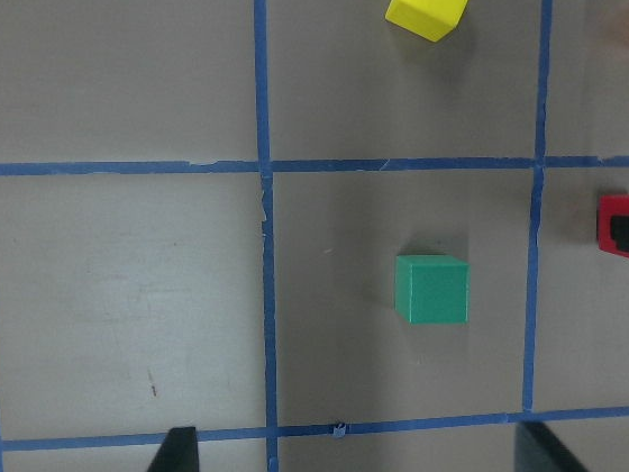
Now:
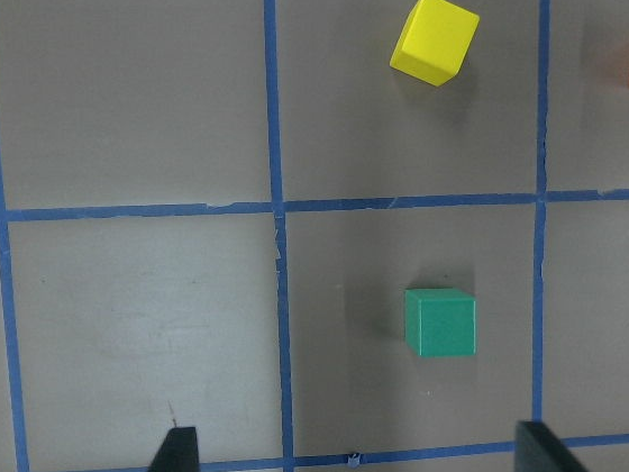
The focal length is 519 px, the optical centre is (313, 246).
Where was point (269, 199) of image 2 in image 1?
[255, 158]
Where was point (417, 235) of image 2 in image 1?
[409, 199]
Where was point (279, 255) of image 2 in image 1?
[265, 217]
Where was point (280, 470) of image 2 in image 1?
[263, 440]
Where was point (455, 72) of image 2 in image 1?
[453, 27]
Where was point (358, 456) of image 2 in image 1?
[344, 426]
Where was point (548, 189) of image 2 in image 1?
[547, 154]
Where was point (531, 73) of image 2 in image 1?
[533, 31]
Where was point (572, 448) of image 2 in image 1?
[562, 422]
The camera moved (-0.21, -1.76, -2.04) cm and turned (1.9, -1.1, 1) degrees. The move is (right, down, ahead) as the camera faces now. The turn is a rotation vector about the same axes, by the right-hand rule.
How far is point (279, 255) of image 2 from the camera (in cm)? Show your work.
Match in image 1: (265, 217)
Lens distortion: small
Corrected for the turn = (265, 217) rotated by (-1.9, 1.1, -1) degrees = (275, 235)
Parallax in y = 235 - 255 = -20 px
Pixels from centre = 235 - 246 = -11 px
Depth = (focal length * move down - pixels from centre * move ahead) / parallax = (519 * (-1.76) - (-11) * (-2.04)) / (-20) = (-913.44 - 22.44) / (-20) = -935.88 / (-20) = 46.8 cm
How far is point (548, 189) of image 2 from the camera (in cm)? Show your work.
Match in image 1: (547, 154)
Lens distortion: small
Corrected for the turn = (547, 154) rotated by (-1.9, 1.1, -1) degrees = (556, 167)
Parallax in y = 167 - 189 = -22 px
Pixels from centre = 167 - 246 = -79 px
Depth = (focal length * move down - pixels from centre * move ahead) / parallax = (519 * (-1.76) - (-79) * (-2.04)) / (-22) = (-913.44 - 161.16) / (-22) = -1074.6 / (-22) = 48.8 cm
